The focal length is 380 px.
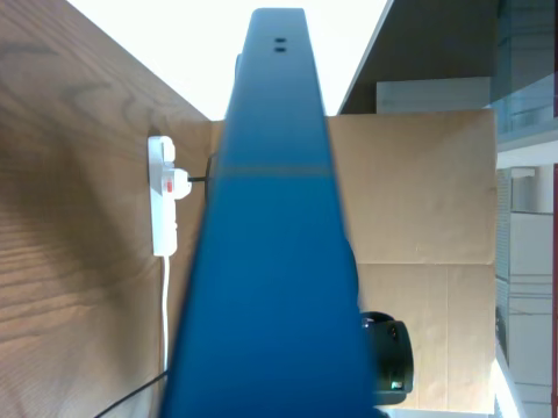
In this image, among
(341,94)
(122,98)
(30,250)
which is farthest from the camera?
(341,94)

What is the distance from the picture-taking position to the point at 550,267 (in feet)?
9.71

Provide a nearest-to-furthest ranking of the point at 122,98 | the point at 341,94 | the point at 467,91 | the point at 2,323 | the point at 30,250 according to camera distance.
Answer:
the point at 2,323 → the point at 30,250 → the point at 122,98 → the point at 341,94 → the point at 467,91

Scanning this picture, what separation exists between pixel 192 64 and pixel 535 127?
2.72 m

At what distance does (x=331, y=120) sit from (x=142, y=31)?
62.1 cm

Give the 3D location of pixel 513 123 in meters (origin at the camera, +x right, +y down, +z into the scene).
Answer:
(1.851, -0.675, 3.017)

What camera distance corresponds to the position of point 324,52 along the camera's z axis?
1.990 feet

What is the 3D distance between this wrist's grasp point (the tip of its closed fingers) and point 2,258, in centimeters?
31.6

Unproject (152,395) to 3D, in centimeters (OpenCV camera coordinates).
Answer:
(-21.5, 31.9, 63.5)

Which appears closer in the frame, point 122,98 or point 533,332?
point 122,98

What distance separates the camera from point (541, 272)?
9.764 ft

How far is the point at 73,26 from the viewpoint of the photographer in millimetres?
416

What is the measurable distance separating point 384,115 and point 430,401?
781 millimetres

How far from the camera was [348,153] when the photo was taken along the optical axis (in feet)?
3.35

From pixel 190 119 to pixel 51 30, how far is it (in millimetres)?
510

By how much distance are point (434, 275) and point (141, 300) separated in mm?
758

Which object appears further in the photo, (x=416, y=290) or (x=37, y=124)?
(x=416, y=290)

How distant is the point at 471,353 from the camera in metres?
1.01

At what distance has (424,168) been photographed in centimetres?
99.9

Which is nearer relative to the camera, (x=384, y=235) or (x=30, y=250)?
(x=30, y=250)

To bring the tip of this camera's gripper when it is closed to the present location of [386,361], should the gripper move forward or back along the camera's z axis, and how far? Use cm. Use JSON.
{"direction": "forward", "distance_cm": 20.2}

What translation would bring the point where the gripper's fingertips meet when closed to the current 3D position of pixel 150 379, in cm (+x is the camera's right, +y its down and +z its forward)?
(-21.4, 25.5, 53.5)

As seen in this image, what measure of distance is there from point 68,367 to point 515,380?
3599 millimetres

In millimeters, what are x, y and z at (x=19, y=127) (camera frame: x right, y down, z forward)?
(-234, -74, 331)

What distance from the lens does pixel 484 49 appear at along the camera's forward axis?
107.2 cm

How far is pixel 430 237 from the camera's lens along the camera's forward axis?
1008 mm

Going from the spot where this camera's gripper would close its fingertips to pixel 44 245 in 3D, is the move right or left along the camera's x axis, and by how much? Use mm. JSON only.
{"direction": "left", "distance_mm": 229}
